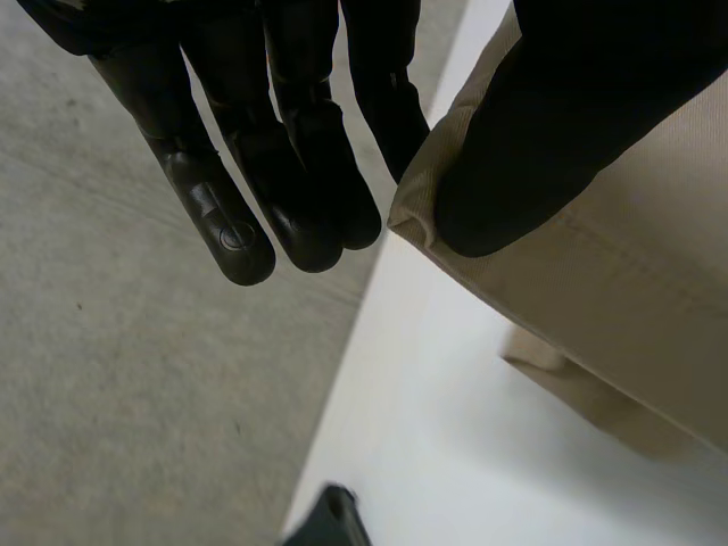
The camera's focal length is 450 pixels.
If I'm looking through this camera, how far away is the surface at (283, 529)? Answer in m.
Close to 0.554 meters.
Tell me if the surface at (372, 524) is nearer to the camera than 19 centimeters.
no
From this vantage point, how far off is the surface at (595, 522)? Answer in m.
0.214 meters, roughly.
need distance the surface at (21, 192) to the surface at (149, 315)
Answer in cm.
approx 19.0 centimeters
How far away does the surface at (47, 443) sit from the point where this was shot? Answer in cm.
Roughly 47.0 centimeters.
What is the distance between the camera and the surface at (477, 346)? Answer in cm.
Depth: 35.4 centimeters.
